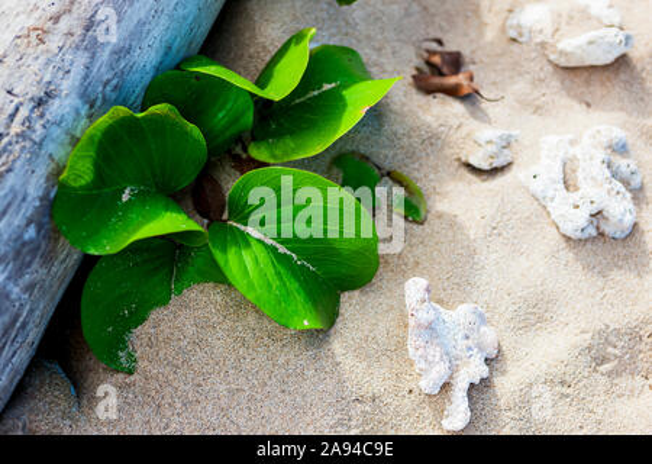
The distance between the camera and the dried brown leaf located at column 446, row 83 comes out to 475 millimetres.
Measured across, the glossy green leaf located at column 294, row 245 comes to 70 millimetres.
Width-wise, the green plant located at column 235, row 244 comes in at 168 millimetres.
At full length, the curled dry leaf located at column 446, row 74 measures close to 46 millimetres.
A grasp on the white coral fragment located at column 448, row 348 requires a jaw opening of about 39 millimetres.
